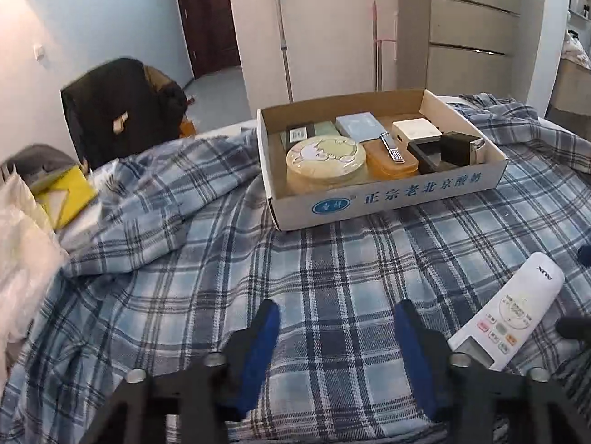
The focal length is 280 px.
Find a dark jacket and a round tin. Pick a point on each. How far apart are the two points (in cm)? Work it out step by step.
Dark jacket: pixel (120, 104), depth ≈ 90.5 cm
Round tin: pixel (326, 159), depth ≈ 22.3 cm
Gap in the image plane ≈ 114.4 cm
Depth gap = 90.5 − 22.3 = 68.2 cm
Straight-line distance = √(gap in the image plane² + depth gap²) = √(114.4² + 68.2²) = 133.2 cm
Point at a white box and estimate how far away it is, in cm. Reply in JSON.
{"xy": [417, 129], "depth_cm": 30.9}
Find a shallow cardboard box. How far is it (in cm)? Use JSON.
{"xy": [383, 195], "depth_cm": 23.1}
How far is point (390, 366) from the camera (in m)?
0.158
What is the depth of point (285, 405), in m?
0.140
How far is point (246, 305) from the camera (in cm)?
18.3
